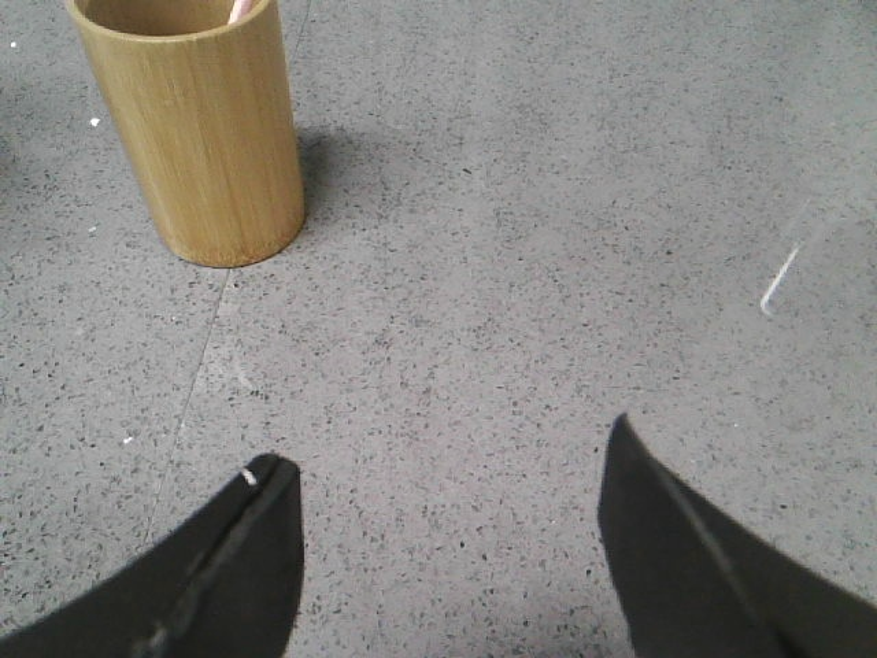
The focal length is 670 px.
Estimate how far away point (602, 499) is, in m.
0.114
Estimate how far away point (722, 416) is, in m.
0.315
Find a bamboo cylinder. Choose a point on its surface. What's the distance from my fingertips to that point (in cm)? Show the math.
Where the fingertips would meet: pixel (451, 498), depth ≈ 11.7 cm
Bamboo cylinder: pixel (193, 85), depth ≈ 26.8 cm
Ahead = object depth - fingertip depth = 26.8 - 11.7 = 15.1 cm
Right of the fingertips ≈ -9.8 cm
Down from the fingertips ≈ -12.2 cm
Straight-line distance = √(ahead² + right² + down²) = √(15.1² + (-9.8)² + (-12.2)²) = 21.7 cm
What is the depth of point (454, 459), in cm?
29.8
